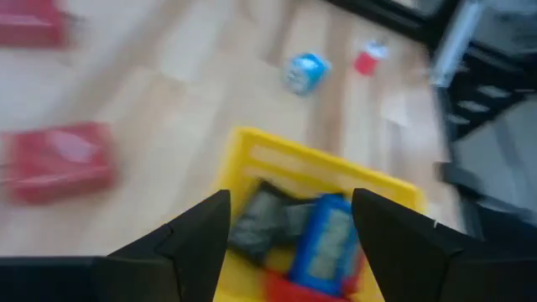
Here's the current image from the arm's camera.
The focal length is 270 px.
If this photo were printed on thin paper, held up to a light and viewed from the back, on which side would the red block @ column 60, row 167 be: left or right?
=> right
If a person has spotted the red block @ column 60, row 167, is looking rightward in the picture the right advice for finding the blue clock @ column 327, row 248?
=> yes
